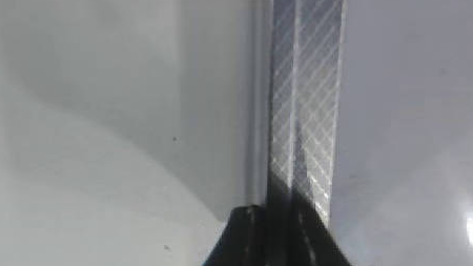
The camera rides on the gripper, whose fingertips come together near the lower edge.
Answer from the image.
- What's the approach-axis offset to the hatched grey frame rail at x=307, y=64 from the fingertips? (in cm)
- 1.1 cm
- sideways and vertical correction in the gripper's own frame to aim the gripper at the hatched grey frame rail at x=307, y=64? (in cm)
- 0.7 cm right; 4.5 cm up
